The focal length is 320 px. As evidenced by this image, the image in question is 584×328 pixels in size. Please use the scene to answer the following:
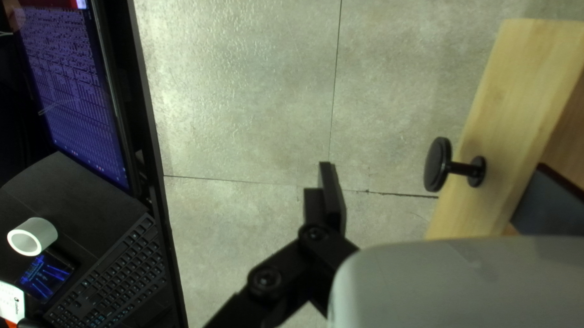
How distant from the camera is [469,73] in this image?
26.5 cm

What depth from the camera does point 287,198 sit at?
335 mm

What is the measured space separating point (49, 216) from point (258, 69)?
0.588 meters

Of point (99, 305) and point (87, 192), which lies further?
point (99, 305)

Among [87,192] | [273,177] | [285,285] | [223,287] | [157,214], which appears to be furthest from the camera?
[87,192]

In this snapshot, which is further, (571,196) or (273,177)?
(273,177)

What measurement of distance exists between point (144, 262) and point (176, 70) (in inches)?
18.28

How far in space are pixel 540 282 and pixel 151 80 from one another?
12.17 inches

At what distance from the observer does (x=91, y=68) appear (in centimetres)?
29.1

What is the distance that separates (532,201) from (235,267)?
31.4 centimetres

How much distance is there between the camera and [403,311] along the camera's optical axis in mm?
66

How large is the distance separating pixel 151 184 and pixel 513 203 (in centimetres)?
31.9

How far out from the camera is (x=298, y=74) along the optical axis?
280mm

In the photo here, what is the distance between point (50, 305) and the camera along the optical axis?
0.725 meters

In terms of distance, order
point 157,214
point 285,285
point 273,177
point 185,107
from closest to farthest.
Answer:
1. point 285,285
2. point 185,107
3. point 273,177
4. point 157,214

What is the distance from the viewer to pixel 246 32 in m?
0.270

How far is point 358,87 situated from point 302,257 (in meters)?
0.207

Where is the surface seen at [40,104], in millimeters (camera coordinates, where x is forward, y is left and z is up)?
(408, 314, 76)

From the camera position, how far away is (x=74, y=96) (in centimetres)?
33.5

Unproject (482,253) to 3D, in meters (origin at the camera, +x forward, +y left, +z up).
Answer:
(0.077, -0.045, -0.021)

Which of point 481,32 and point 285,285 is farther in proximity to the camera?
point 481,32

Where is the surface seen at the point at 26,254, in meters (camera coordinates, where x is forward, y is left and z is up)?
(0.620, 0.506, -0.169)

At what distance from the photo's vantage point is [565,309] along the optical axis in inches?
2.50
